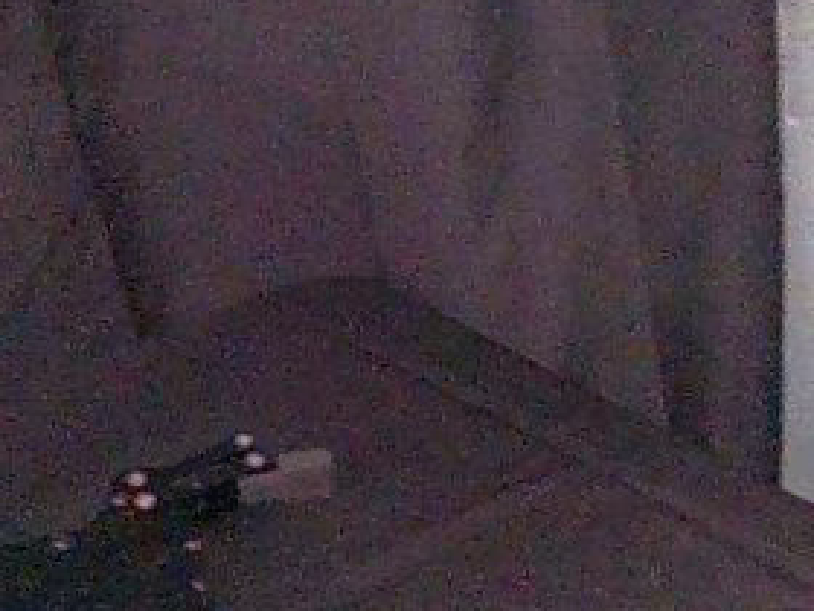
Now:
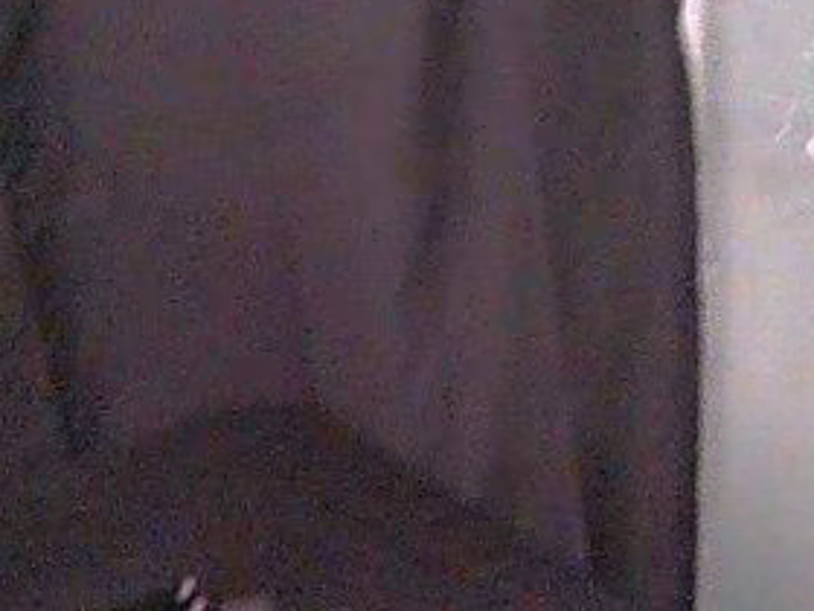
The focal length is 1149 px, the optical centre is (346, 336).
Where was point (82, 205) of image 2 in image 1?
[133, 73]
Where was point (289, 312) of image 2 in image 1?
[349, 178]
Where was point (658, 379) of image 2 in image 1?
[735, 233]
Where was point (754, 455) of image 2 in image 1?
out of view
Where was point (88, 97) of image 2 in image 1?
out of view
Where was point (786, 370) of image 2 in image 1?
out of view
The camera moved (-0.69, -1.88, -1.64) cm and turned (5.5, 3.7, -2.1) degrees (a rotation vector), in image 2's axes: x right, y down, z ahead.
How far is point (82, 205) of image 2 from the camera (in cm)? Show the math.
In image 1: (133, 73)
Lens distortion: small
With the camera's turn undone = (133, 73) rotated by (-5.5, -3.7, 2.1) degrees = (67, 175)
Disparity in y = 175 − 205 = -30 px
Pixels from centre = 175 − 336 = -161 px
Depth = (focal length × move down − pixels from centre × move ahead) / disparity = (1149 × (-1.88) − (-161) × (-1.64)) / (-30) = (-2160.12 − 264.04) / (-30) = -2424.16 / (-30) = 80.8 cm
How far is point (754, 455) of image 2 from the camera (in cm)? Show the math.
In image 1: out of view, so can't triangulate
Depth ≈ 90.1 cm
